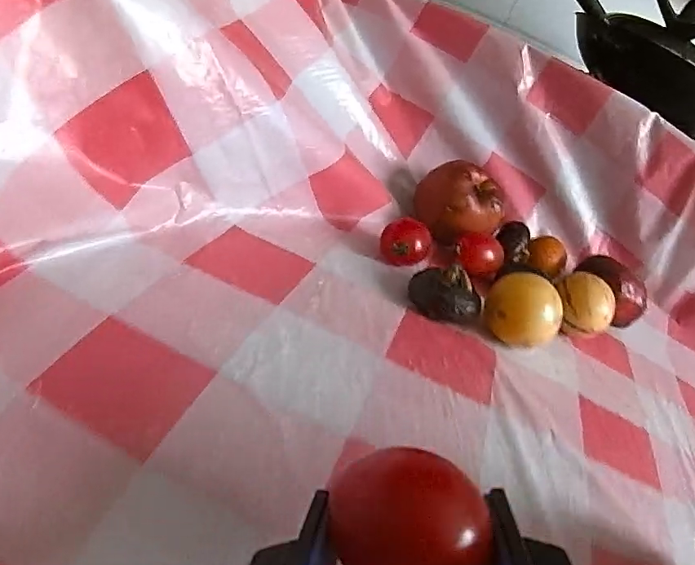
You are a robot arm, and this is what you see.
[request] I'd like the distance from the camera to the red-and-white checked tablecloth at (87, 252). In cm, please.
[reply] 22.8 centimetres
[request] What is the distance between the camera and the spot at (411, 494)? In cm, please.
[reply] 9.2 centimetres
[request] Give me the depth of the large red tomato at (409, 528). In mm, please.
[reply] 88 millimetres
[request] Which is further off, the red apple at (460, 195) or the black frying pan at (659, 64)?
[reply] the black frying pan
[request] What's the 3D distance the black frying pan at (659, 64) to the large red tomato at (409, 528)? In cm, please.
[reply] 65.1 centimetres
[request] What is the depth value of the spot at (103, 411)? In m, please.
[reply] 0.159 metres
